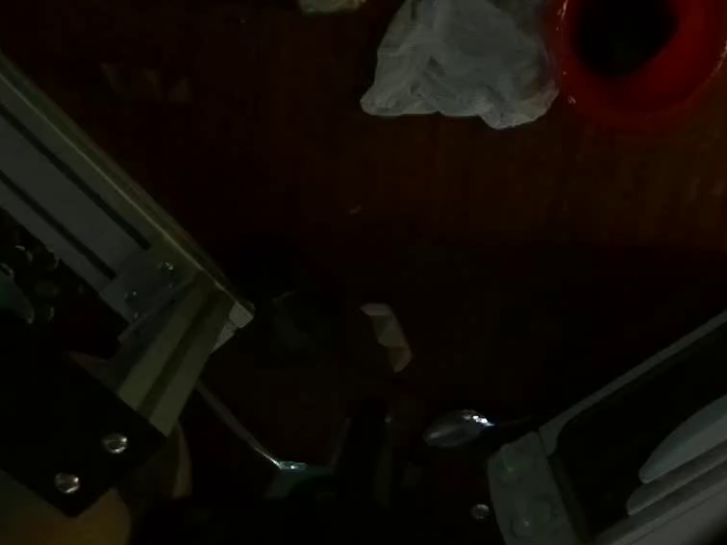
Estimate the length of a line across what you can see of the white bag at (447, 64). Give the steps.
True size ≈ 13.9 cm
Opposite edges: (378, 64), (548, 64)
Size in pixels = 548 − 378 = 170 px
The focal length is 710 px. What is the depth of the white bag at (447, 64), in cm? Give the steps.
Distance from the camera = focal length × true size / size in pixels = 710 × 13.9 / 170 = 58.1 cm
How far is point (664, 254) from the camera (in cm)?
67.5
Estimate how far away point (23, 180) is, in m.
0.551
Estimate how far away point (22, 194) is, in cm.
55.5
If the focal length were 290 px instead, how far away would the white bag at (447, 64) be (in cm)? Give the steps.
Distance from the camera = focal length × true size / size in pixels = 290 × 13.9 / 170 = 23.7 cm
